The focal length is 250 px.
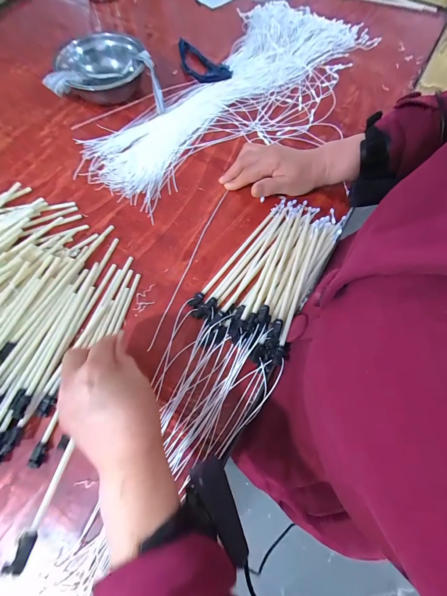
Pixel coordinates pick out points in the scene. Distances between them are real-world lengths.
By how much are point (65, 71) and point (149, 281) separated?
0.433 m

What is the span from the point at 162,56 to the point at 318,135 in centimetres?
35.4

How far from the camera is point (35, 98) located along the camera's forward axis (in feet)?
1.572

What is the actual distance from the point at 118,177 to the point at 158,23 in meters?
0.538

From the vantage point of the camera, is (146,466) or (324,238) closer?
(146,466)

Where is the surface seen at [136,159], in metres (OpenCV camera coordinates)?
(-0.147, -0.232, 0.419)

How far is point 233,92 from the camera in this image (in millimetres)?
463

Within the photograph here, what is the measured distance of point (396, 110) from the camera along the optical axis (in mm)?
308

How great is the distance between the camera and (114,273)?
0.356 meters

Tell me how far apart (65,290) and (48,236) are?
0.099 m

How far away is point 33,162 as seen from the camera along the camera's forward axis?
1.419 feet

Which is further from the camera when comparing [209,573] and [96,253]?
[96,253]

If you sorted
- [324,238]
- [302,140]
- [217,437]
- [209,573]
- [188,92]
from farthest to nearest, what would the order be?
[188,92]
[302,140]
[324,238]
[217,437]
[209,573]

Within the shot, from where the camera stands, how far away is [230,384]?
29.6cm

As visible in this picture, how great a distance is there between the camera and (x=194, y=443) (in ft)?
0.921

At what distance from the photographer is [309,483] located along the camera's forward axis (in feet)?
0.930

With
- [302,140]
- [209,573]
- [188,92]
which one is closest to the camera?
[209,573]

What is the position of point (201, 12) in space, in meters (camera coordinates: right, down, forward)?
(-0.055, -0.706, 0.617)

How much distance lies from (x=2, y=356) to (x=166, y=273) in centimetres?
21.6

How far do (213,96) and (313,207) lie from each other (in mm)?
288

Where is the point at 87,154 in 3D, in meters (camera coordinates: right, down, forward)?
(-0.232, -0.246, 0.426)

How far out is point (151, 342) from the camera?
319 mm

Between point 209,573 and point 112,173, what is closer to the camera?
point 209,573
